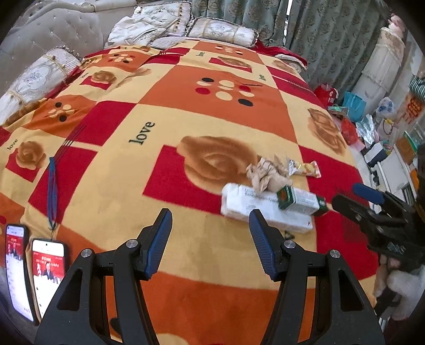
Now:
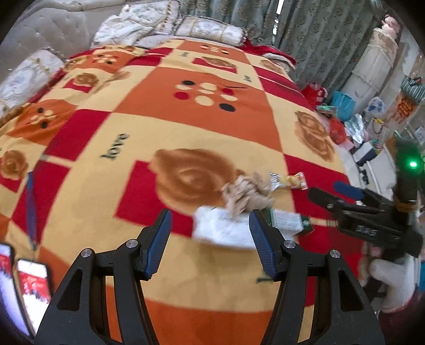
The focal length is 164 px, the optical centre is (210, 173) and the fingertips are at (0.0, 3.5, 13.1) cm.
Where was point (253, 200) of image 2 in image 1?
[274, 179]
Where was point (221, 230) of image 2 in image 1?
[246, 205]
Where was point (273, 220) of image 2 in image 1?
[294, 196]
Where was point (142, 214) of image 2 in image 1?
[170, 192]
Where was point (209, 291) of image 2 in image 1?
[233, 265]
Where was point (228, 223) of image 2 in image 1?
[253, 199]
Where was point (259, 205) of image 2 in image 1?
[280, 184]
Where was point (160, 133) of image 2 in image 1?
[184, 122]
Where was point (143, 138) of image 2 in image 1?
[169, 126]
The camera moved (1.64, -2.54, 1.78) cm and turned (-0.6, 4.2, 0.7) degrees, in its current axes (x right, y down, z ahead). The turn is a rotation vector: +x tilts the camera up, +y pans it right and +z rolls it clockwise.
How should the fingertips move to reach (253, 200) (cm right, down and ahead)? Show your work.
In image 1: (274, 179)
Lens distortion: small
With the camera's turn undone = (274, 179) rotated by (0.6, -4.2, -0.7) degrees = (261, 176)
Disparity in y = 176 - 200 = -24 px
Pixels from centre = 176 - 173 = 3 px
Depth = (focal length * move down - pixels from centre * move ahead) / disparity = (164 * (-2.54) - 3 * 1.78) / (-24) = (-416.56 - 5.34) / (-24) = -421.9 / (-24) = 17.6 cm
Right of the camera ≈ 4.8 cm
Down from the camera ≈ 3.0 cm
Offset = (right, down, depth) - fingertips = (4.8, 3.0, 17.6) - (0.0, 3.5, 13.1) = (4.8, -0.5, 4.5) cm
Would closing now pinch that exact spot? no
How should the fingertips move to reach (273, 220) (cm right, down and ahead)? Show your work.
In image 1: (294, 196)
Lens distortion: too large to triangulate
Depth by eye ≈ 15.8 cm
Right of the camera ≈ 6.6 cm
Down from the camera ≈ 5.0 cm
Offset = (right, down, depth) - fingertips = (6.6, 5.0, 15.8) - (0.0, 3.5, 13.1) = (6.6, 1.5, 2.7) cm
Would closing now pinch that exact spot? no
